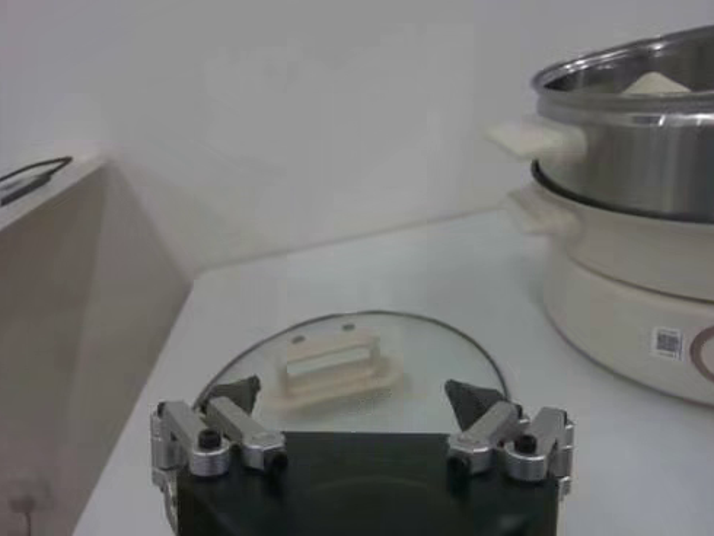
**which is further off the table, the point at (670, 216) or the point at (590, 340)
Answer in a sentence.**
The point at (670, 216) is higher.

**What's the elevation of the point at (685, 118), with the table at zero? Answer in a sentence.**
It's 20.9 centimeters up.

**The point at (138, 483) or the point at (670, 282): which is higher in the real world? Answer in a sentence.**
The point at (670, 282) is higher.

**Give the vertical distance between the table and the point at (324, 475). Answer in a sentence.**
Its height is 19.5 centimeters.

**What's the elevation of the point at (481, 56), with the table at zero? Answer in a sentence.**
Its height is 21.3 centimeters.

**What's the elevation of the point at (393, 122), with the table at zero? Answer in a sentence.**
It's 15.4 centimeters up.

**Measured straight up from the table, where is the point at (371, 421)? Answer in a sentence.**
Its height is 0.0 centimeters.

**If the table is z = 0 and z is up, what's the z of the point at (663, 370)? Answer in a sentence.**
Its height is 2.9 centimeters.

